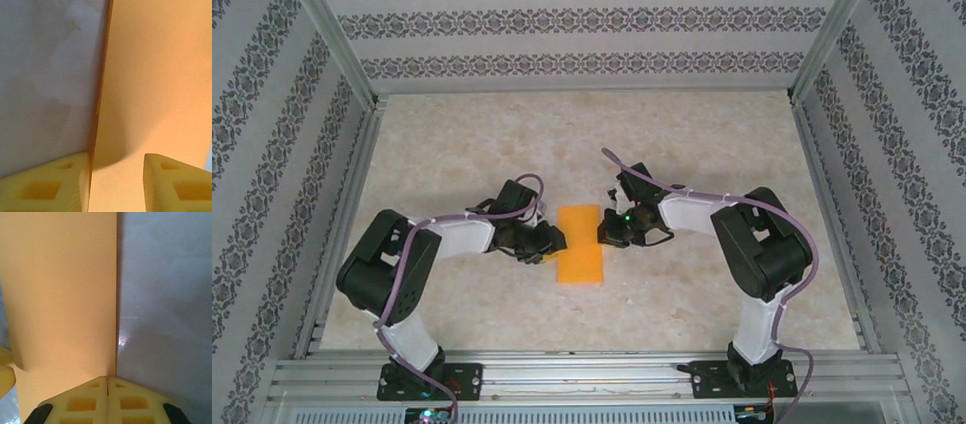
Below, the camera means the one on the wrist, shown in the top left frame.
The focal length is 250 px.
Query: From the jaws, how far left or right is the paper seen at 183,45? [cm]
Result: Right by 2.8 centimetres
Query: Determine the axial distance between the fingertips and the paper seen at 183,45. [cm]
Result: 3.0 centimetres
